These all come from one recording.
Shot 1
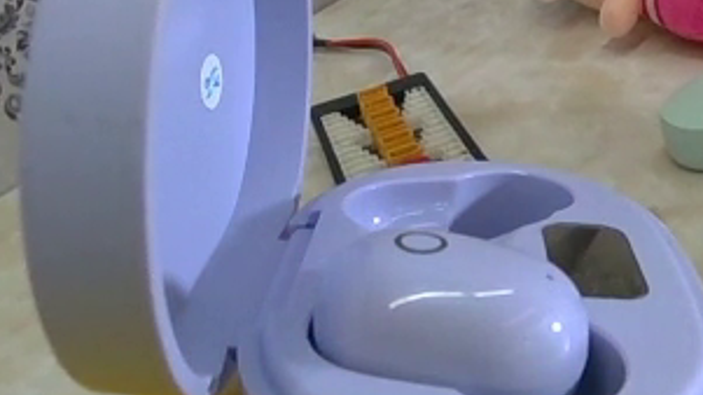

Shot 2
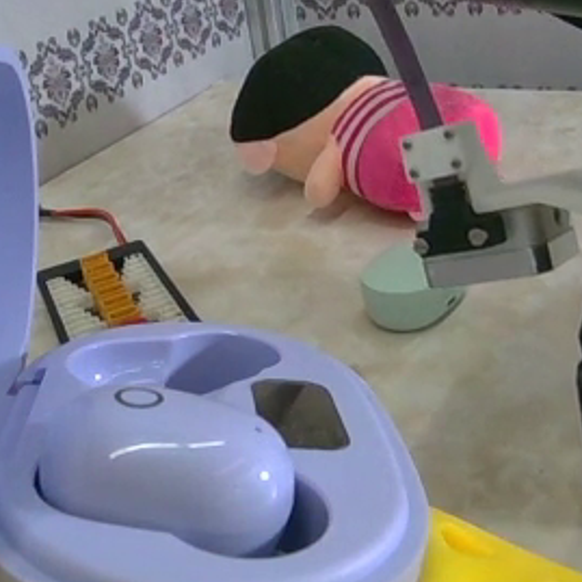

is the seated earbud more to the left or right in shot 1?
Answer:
right
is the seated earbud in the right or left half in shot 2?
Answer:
left
